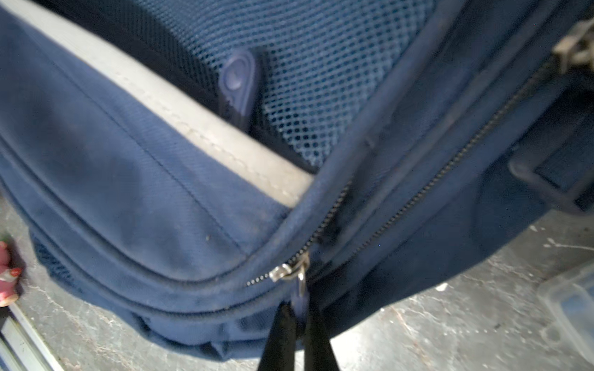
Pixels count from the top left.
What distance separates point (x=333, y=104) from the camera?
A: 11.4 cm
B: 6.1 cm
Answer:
B
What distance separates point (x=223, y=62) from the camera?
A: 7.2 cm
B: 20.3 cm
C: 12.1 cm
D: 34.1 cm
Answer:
A
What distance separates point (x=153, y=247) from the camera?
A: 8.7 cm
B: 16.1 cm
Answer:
A
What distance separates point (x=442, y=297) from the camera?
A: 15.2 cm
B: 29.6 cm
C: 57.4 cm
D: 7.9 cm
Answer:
A
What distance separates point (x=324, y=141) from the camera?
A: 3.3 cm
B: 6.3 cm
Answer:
B
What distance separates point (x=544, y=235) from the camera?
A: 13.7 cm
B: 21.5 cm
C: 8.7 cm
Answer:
A
